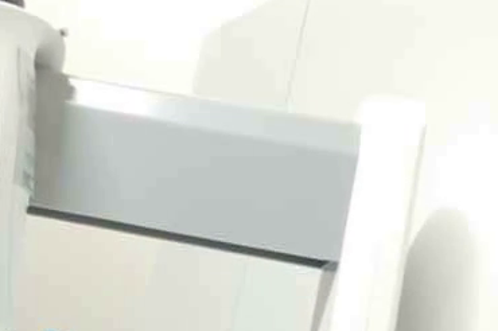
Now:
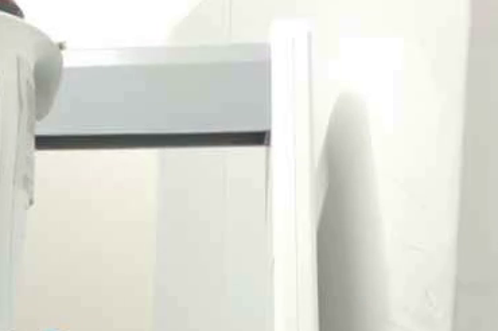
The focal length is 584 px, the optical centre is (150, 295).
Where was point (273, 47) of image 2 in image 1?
[364, 137]
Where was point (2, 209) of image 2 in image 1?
moved
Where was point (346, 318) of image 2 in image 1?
out of view
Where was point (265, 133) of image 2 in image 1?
[331, 260]
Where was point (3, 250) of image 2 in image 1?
moved
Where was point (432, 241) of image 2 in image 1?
out of view
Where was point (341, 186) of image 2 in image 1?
out of view
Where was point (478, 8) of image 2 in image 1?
out of view
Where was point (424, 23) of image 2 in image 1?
out of view
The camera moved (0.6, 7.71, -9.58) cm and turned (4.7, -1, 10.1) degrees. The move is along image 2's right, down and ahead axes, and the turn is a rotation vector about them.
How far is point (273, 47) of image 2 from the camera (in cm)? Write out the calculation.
In image 1: (364, 137)
Lens distortion: small
Without the rotation = (364, 137) rotated by (-4.7, 1, -10.1) degrees = (344, 151)
Disparity in y = 151 − 47 = 104 px
Pixels from centre = 151 − 295 = -144 px
Depth = (focal length × move down − pixels from centre × move ahead) / disparity = (584 × 7.71 − (-144) × (-9.58)) / 104 = (4502.64 − 1379.52) / 104 = 3123.12 / 104 = 30.0 cm
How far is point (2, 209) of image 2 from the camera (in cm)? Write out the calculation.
In image 1: it moved, so can't triangulate
Depth by eye ≈ 12.5 cm
